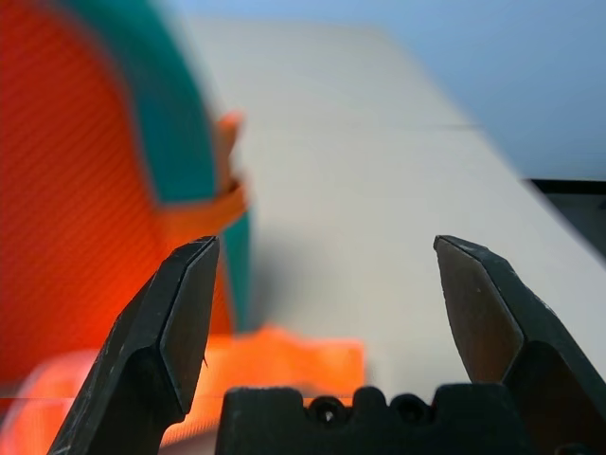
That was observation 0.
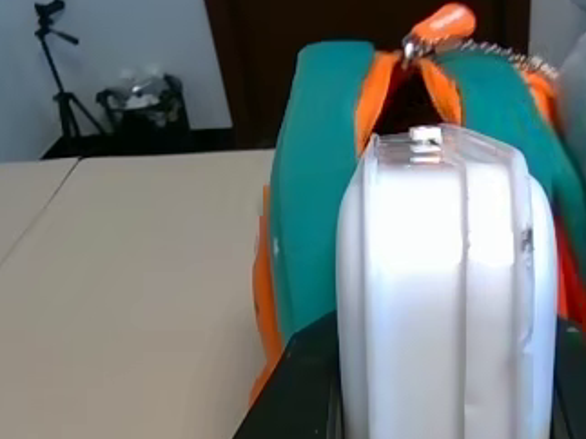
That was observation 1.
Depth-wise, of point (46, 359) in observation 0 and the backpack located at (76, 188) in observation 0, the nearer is the backpack located at (76, 188) in observation 0.
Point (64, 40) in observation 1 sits 246.6 cm from the camera.
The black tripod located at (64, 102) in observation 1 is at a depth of 256.2 cm.
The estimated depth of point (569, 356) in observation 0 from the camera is 7.0 cm.
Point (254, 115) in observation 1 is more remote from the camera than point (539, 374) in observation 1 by 248.5 cm.
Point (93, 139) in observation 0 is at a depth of 15.3 cm.
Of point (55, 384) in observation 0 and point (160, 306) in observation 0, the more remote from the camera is point (55, 384) in observation 0.
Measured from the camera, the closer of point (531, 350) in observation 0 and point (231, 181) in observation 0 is point (531, 350) in observation 0.
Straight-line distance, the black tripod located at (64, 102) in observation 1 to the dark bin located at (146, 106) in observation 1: 34.4 cm.
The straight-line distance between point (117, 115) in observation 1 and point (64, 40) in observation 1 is 28.7 cm.
